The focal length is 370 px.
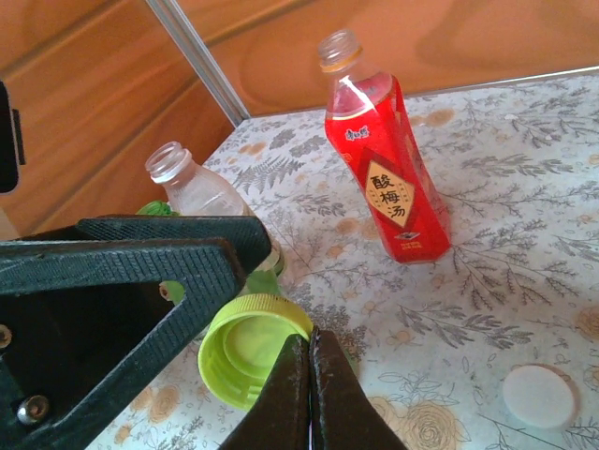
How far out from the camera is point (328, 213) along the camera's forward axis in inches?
18.93

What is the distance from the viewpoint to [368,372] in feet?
1.010

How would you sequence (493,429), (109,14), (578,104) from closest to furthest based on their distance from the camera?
1. (493,429)
2. (578,104)
3. (109,14)

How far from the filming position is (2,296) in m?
0.097

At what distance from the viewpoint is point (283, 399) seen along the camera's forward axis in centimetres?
6.0

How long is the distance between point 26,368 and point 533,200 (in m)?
0.390

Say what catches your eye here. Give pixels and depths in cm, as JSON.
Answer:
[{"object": "table", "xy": [487, 281], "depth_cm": 31.1}]

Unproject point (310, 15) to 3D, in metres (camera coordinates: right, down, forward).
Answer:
(0.016, -0.366, 0.622)

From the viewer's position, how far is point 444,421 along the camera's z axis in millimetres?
256

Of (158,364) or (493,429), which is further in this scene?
(493,429)

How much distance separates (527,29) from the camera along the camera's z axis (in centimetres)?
46.7

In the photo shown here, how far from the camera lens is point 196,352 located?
42.4cm

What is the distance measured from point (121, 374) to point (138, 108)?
79.1cm

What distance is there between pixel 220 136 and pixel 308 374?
910 mm

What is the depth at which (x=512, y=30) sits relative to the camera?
0.476 m

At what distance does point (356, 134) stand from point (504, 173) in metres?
0.213

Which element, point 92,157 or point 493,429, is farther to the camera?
point 92,157

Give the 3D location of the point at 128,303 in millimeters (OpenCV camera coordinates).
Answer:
(-72, 31, 151)
